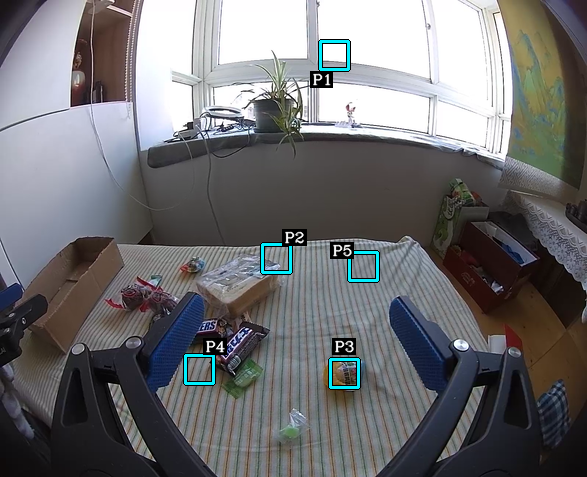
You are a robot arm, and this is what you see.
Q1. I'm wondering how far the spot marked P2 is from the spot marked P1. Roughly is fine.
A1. Roughly 57 inches in a straight line.

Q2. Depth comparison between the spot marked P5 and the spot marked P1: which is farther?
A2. the spot marked P1

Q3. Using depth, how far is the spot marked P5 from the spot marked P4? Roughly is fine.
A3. Close to 12 inches.

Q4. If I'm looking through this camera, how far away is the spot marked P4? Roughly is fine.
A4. 8 inches.

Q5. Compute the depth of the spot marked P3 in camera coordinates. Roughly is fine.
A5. It's about 8 inches away.

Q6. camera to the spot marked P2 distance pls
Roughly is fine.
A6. The spot marked P2 sits about 16 inches away.

